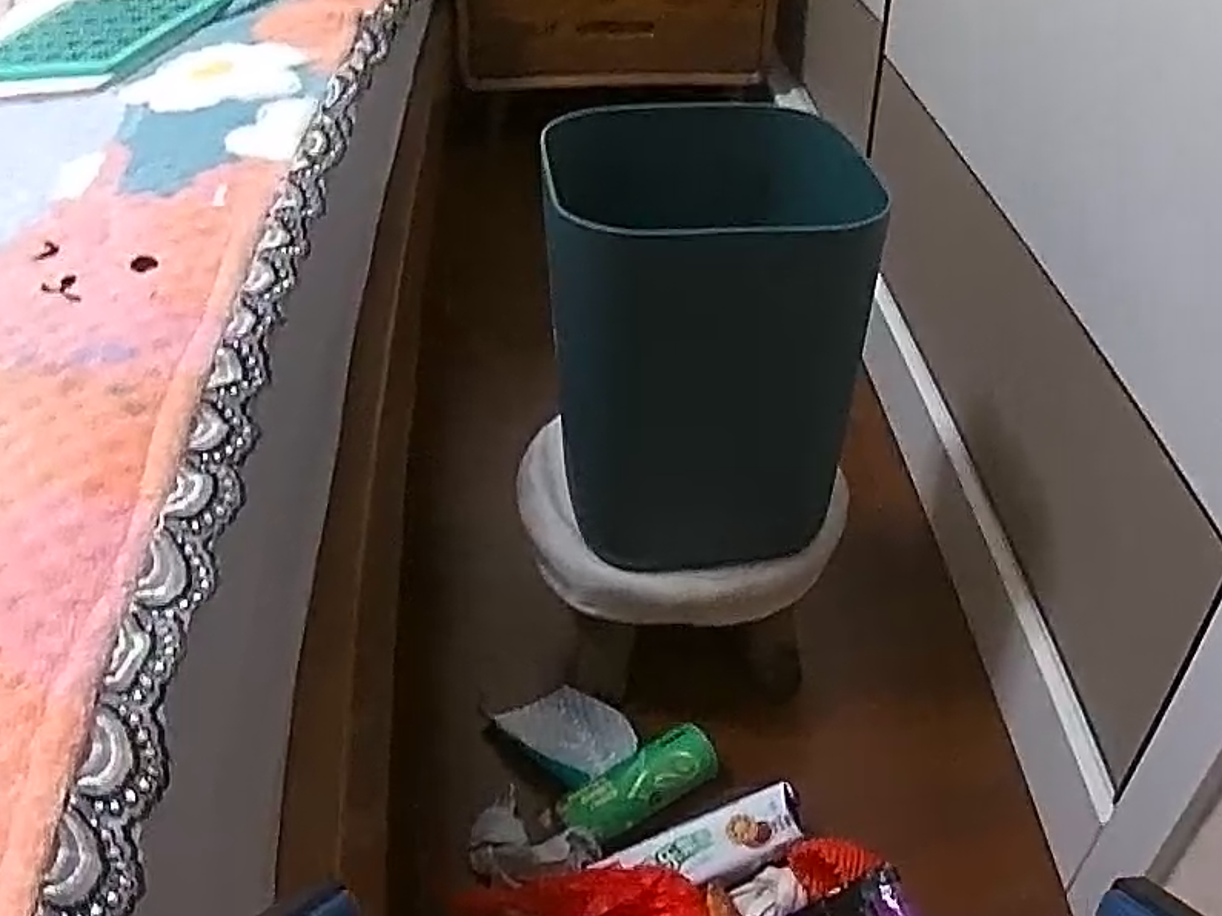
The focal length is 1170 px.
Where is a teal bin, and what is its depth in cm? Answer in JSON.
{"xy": [712, 240], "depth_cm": 73.5}
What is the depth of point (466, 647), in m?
1.077
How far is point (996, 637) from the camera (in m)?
1.041
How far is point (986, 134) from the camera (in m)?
0.970
